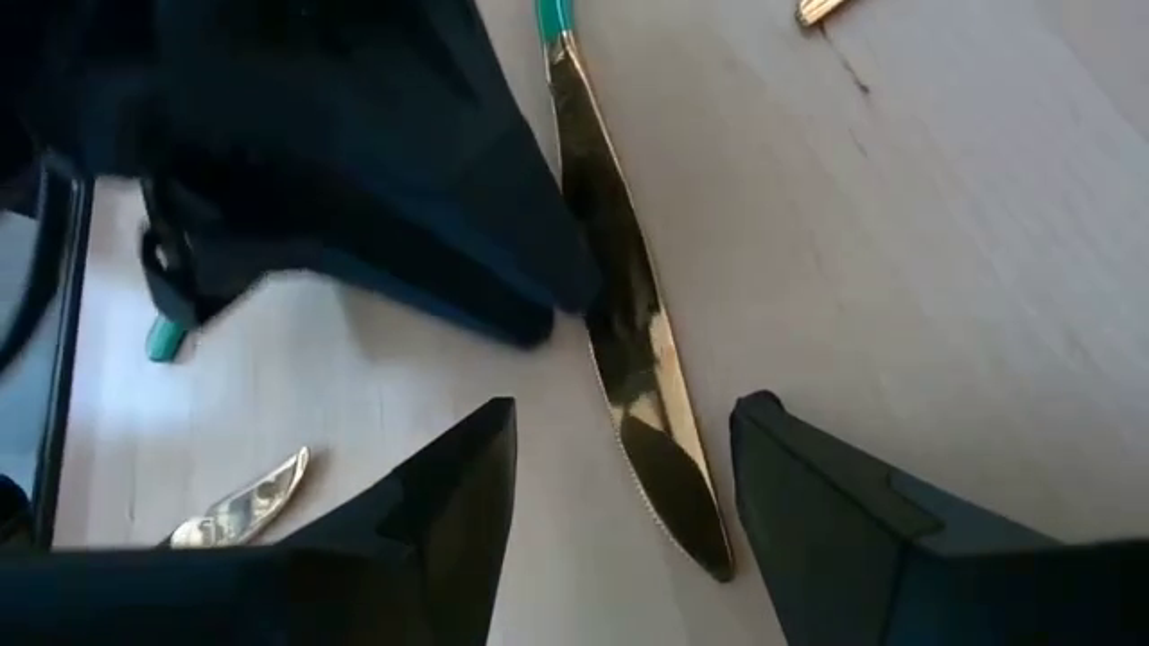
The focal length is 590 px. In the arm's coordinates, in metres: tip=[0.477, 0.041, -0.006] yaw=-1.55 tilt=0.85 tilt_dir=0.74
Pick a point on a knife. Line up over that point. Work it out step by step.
Knife: pixel (245, 512)
Going straight down, the gripper lands at: (647, 424)
Gap right in the picture ~ -0.127 m
Gap up in the picture ~ -0.021 m
Picture right, in the arm's axes = (cos(yaw), sin(yaw)) = (cos(-1.55), sin(-1.55)) = (0.021, -1.000)
Picture up, in the arm's axes = (-sin(yaw), cos(yaw)) = (1.000, 0.021)
Move = gap right * picture right + gap up * picture up = -0.127 * (0.021, -1.000) + (-0.021) * (1.000, 0.021) = (-0.024, 0.127) m
Goal = tip + move = (0.477, 0.041) + (-0.024, 0.127) = (0.453, 0.168) m
Length of the move = sqrt((-0.024)**2 + 0.127**2) = 0.129 m
Lined up before the move (within 0.02 m)? 0.129 >= 0.02, so no
